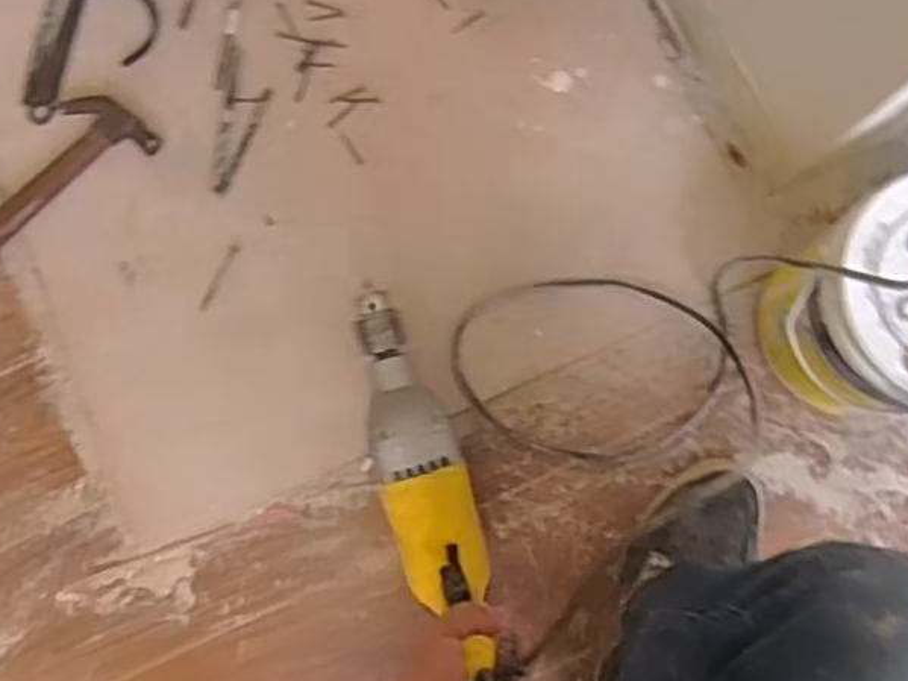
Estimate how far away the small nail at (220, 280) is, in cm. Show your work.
Edges: (237, 242), (201, 310)
Physical size ≈ 7.2 cm
Size in the image = √((237 − 201)² + (310 − 242)²) = 77 px
Focal length ≈ 920 px
Distance from the camera = focal length × physical size / size in the image = 920 × 7.2 / 77 = 86.0 cm
